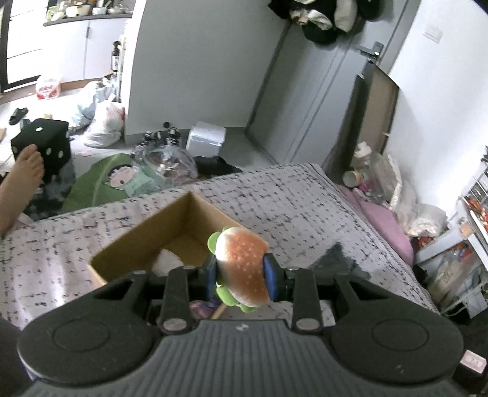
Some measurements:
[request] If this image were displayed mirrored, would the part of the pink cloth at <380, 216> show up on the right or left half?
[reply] left
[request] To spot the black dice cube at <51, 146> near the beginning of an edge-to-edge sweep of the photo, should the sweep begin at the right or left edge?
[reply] left
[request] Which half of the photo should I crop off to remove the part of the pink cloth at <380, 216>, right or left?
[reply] right
